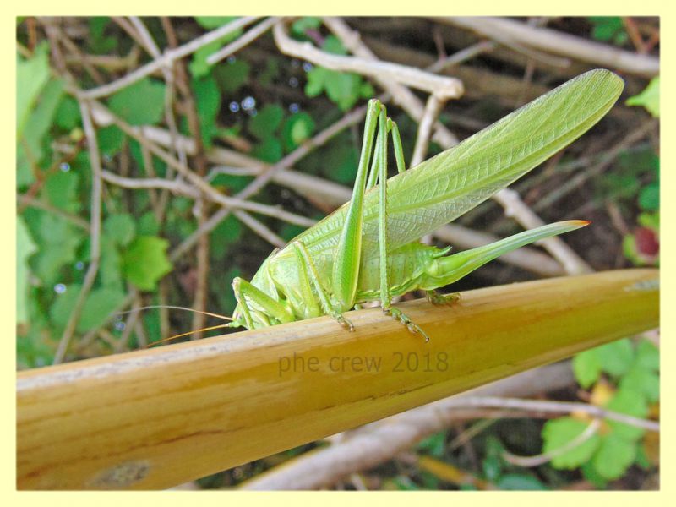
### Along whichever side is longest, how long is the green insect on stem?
Approx. 69 mm.

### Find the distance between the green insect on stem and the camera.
Approx. 130 mm.

